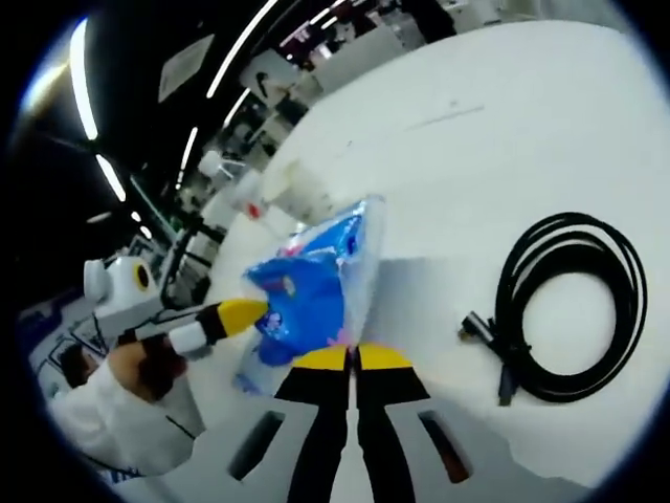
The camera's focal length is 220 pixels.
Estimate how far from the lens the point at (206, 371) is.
The depth is 13.0 inches.

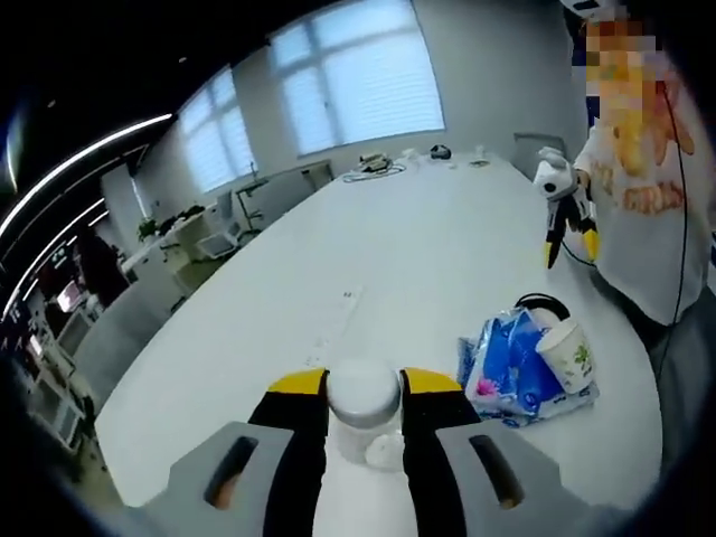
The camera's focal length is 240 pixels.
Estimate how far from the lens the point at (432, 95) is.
The depth is 71.5 inches.

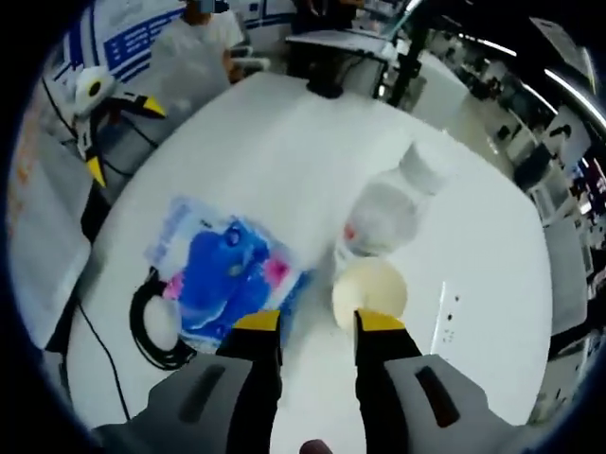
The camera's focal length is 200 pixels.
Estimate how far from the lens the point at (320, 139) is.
The depth is 13.9 inches.

